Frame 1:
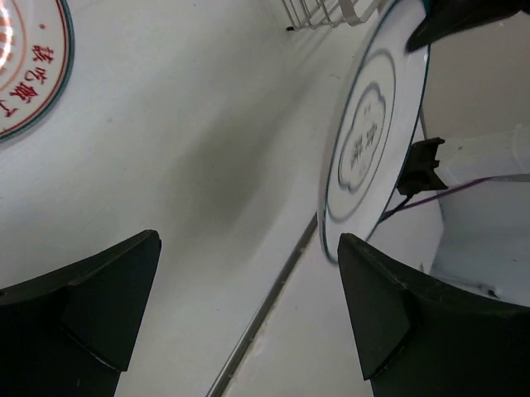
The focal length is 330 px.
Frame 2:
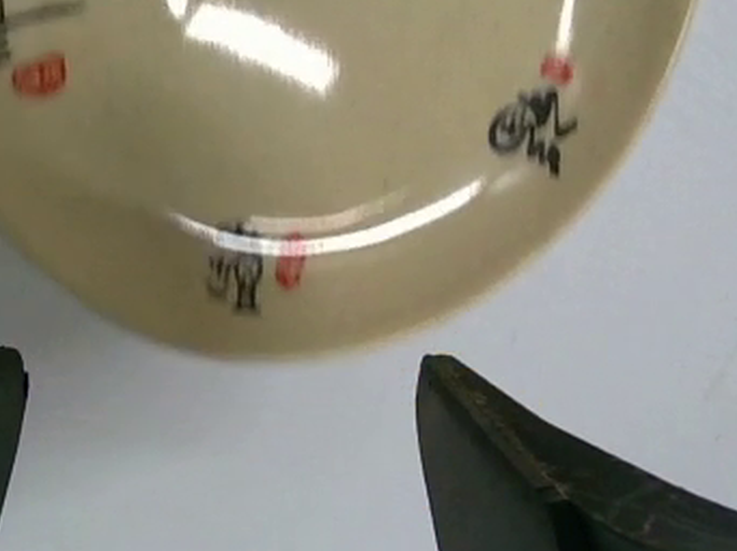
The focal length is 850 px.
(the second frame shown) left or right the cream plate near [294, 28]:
Right.
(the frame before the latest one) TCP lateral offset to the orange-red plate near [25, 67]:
16.9 centimetres to the left.
